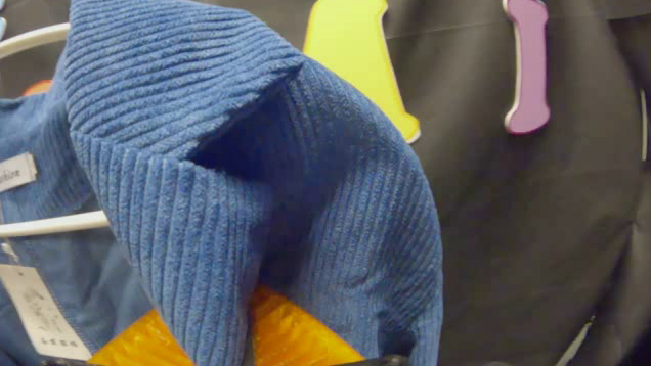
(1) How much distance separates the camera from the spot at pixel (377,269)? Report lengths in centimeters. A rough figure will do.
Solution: around 13 centimeters
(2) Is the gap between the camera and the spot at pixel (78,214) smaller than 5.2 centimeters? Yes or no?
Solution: no
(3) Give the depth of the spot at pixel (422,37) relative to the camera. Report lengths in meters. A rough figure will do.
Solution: around 0.52 meters
